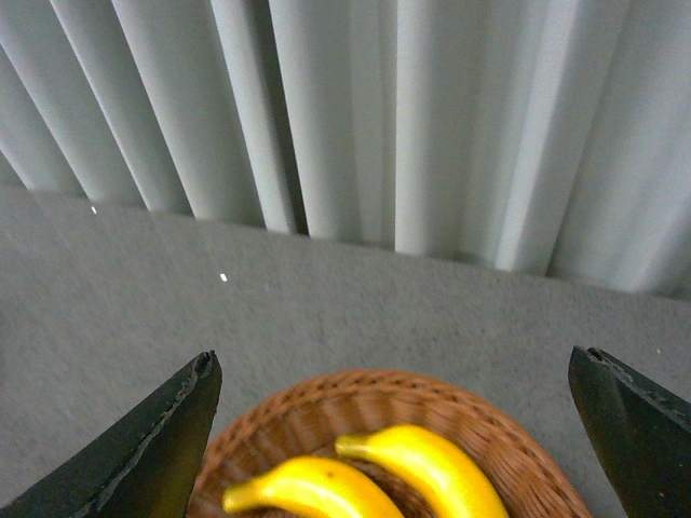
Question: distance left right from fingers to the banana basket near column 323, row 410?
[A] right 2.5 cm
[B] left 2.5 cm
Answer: [B]

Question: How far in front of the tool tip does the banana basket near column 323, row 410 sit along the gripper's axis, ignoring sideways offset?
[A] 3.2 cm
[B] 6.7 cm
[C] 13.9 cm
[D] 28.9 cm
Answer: [C]

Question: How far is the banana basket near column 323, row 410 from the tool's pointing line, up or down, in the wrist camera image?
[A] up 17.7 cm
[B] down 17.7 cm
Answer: [B]

